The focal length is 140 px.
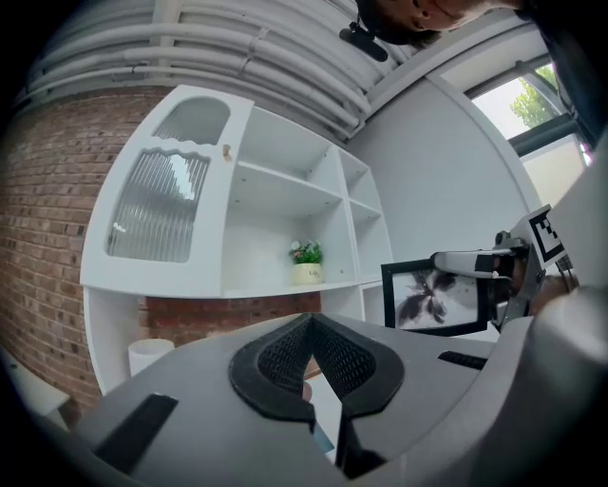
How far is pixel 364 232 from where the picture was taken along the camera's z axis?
0.759 meters

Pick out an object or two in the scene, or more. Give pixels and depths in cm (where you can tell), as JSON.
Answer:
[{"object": "cabinet door", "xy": [157, 204]}, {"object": "potted plant", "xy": [306, 262], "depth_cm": 54.9}]

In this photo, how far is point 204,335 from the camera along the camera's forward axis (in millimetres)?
412

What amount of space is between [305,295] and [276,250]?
0.880 ft

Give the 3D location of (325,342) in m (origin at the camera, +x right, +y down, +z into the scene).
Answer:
(0.012, 0.069, 0.087)

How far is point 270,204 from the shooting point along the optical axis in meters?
0.531

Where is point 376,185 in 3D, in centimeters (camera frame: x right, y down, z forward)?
(57.8, -48.1, 108.8)

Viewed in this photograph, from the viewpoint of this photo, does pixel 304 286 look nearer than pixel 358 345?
No

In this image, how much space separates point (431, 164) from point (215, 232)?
1.203m

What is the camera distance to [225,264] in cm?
46.3

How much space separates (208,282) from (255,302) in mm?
370

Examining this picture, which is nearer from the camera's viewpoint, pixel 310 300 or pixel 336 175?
pixel 336 175

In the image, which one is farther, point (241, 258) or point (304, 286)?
point (241, 258)

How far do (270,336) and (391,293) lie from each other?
0.166m

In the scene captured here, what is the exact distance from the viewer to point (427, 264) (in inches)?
5.99

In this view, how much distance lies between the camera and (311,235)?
683mm

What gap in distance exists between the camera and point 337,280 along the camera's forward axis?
0.524 meters

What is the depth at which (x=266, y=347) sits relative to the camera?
0.062 metres
